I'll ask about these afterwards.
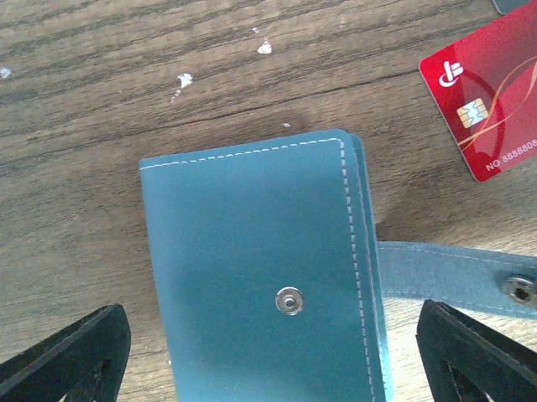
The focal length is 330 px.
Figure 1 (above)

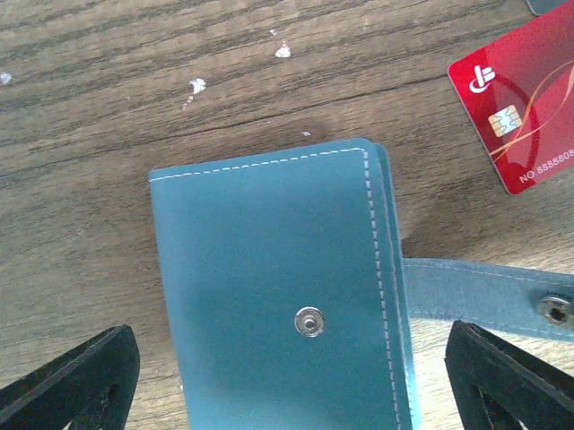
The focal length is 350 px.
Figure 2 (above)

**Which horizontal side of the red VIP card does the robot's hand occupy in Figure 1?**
left

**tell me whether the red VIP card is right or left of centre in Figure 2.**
right

